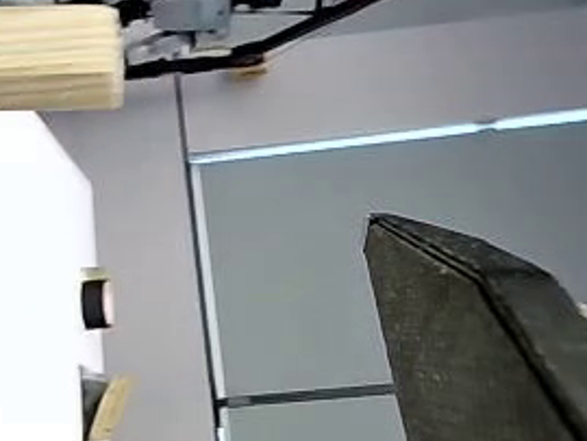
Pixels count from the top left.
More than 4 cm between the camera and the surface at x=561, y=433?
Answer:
yes
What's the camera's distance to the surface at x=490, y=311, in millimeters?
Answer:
approximately 72 mm
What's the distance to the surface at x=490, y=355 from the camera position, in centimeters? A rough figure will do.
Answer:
approximately 7 cm
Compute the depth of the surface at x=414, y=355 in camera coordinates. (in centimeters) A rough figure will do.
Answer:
approximately 9 cm
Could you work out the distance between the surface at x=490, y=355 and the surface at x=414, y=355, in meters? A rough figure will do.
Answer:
approximately 0.02 m
